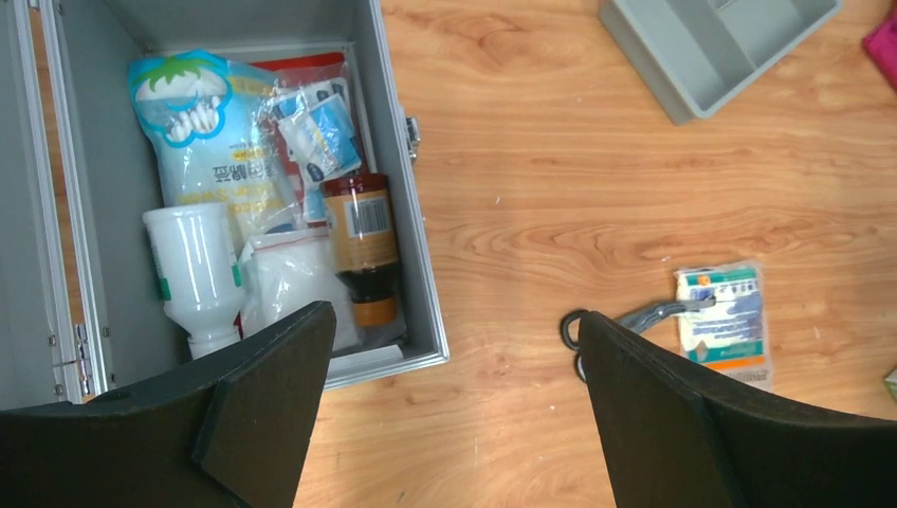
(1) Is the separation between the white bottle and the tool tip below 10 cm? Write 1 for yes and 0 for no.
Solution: 0
